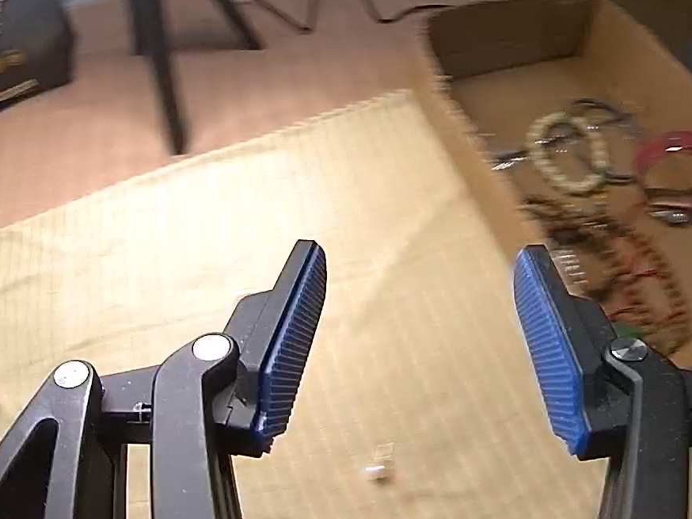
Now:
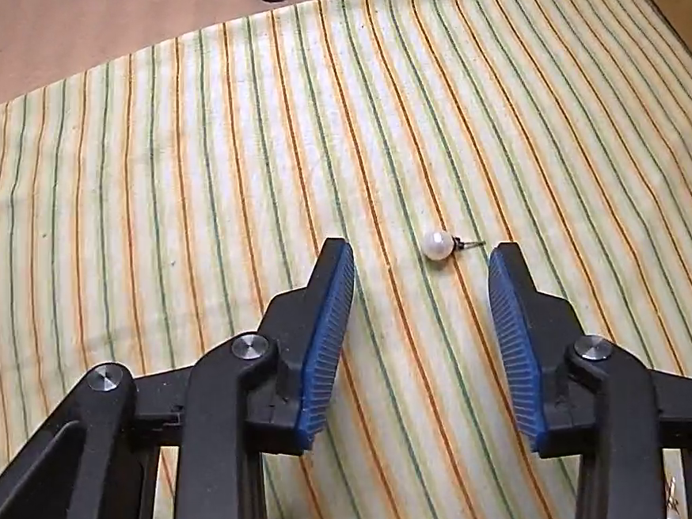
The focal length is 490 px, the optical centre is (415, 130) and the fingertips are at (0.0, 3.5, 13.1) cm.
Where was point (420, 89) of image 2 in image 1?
[257, 214]
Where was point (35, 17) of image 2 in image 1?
[35, 165]
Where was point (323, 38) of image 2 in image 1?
[202, 181]
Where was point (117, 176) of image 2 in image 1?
[92, 263]
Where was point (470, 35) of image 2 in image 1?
[290, 172]
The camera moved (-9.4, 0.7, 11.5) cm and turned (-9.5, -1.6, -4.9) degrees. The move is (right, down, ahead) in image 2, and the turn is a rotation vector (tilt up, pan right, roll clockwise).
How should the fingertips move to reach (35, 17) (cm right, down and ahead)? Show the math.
Same point in image 1: (35, 165)
Lens distortion: too large to triangulate
Depth by eye ≈ 17.1 cm
Right of the camera ≈ -17.6 cm
Down from the camera ≈ -5.2 cm
Offset = (right, down, depth) - fingertips = (-17.6, -5.2, 17.1) - (0.0, 3.5, 13.1) = (-17.6, -8.7, 4.0) cm
Between the fingers? no
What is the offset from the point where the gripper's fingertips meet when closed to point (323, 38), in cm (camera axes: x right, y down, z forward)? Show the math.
Same point in image 1: (202, 181)
Lens distortion: too large to triangulate
Depth by eye ≈ 17.9 cm
Right of the camera ≈ -3.5 cm
Down from the camera ≈ -3.5 cm
Offset = (right, down, depth) - fingertips = (-3.5, -3.5, 17.9) - (0.0, 3.5, 13.1) = (-3.5, -7.0, 4.8) cm
Between the fingers? no
